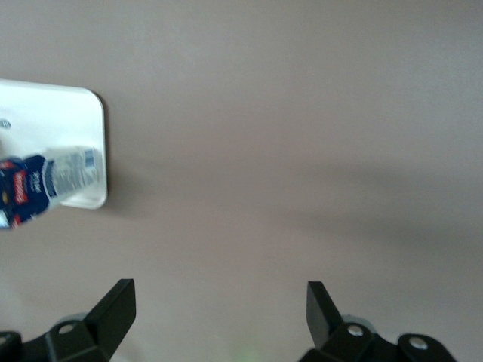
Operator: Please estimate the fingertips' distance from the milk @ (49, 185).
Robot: 41.6 cm.
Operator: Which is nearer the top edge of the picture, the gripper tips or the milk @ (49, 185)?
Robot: The milk @ (49, 185).
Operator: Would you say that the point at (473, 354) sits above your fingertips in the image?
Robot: No.
